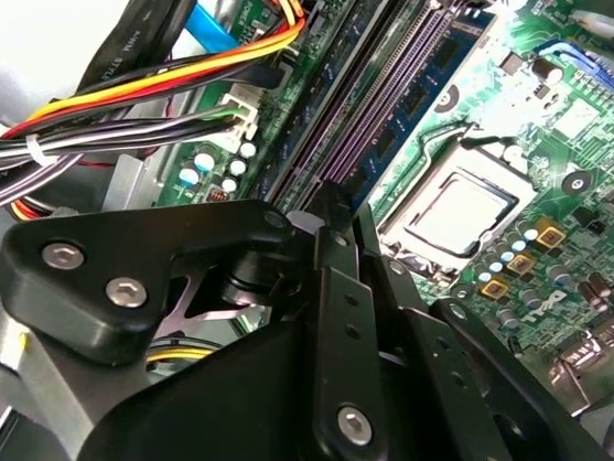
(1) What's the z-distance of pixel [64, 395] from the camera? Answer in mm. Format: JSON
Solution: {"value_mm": 66}
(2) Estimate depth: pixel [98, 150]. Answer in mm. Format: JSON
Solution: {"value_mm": 122}
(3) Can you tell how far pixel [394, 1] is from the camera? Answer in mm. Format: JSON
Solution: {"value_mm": 144}
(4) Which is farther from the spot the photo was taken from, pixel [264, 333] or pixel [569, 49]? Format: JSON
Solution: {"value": "pixel [569, 49]"}
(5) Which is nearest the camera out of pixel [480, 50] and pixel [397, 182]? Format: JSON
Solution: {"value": "pixel [480, 50]"}
